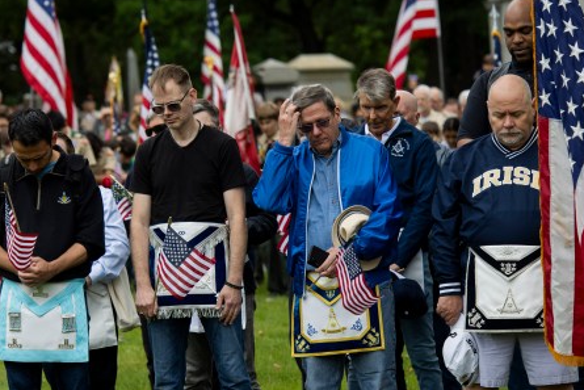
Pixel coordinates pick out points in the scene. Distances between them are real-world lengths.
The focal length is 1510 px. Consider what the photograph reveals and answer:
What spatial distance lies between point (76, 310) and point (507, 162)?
2.54 metres

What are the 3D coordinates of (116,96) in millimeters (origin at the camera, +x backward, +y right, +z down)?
(-28696, -3343, -1870)

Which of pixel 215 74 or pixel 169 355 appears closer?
pixel 169 355

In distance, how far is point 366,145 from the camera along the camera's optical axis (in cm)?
848

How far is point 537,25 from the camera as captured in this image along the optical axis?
8113mm

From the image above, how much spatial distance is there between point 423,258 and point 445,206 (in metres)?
1.21

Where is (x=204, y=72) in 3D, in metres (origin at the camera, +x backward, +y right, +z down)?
(-23.47, -1.37, -1.90)

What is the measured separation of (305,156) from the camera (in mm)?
8544

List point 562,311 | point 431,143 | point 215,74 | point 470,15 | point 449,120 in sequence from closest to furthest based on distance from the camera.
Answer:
point 562,311
point 431,143
point 449,120
point 215,74
point 470,15

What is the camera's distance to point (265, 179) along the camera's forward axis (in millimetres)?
8543

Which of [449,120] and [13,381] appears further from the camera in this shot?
[449,120]

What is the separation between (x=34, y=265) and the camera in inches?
328

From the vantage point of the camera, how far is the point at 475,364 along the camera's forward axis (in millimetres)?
8261

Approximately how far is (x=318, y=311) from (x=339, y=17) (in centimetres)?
3858

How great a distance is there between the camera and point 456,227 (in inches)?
330

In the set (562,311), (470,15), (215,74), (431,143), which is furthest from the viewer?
(470,15)

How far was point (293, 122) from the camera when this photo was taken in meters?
8.35

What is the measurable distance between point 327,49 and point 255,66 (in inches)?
463

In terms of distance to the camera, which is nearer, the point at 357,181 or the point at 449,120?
the point at 357,181

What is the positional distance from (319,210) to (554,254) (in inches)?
53.1

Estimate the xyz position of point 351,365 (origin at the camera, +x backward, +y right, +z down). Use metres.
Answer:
(-8.67, 0.34, 0.98)

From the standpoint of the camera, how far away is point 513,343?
8.27 metres

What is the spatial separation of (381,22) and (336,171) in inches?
1339
